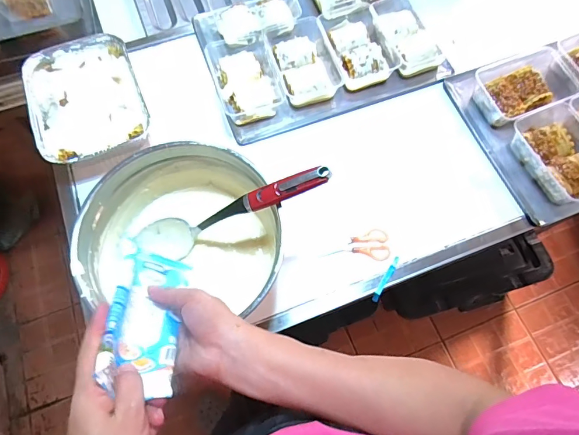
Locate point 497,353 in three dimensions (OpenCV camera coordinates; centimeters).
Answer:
(73.5, 48.0, 139.3)

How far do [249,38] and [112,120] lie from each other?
12.65 inches

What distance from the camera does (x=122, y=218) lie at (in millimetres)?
585

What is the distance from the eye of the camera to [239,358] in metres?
0.370

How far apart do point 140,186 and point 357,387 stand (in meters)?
0.417

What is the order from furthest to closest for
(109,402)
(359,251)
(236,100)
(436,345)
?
(436,345) > (236,100) > (359,251) > (109,402)

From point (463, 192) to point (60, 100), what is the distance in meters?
0.752

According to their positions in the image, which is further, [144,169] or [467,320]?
[467,320]

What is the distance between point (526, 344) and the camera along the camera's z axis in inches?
55.16

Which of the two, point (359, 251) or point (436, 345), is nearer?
point (359, 251)

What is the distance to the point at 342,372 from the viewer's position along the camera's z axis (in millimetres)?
369

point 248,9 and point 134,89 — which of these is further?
point 248,9

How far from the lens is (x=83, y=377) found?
316mm

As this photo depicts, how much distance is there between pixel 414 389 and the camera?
355 millimetres

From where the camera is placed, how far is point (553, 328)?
4.662 ft

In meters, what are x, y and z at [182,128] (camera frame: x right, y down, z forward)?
(-0.190, -0.158, 0.693)

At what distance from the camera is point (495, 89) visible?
732 mm

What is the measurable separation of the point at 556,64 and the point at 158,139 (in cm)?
76.5

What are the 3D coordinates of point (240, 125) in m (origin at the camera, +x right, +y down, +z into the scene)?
(-0.092, -0.172, 0.730)

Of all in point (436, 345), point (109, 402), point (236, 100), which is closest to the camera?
point (109, 402)

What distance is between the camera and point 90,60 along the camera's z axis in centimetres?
73.5

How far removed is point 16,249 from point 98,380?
1.461 meters

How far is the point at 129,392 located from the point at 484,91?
2.389 feet
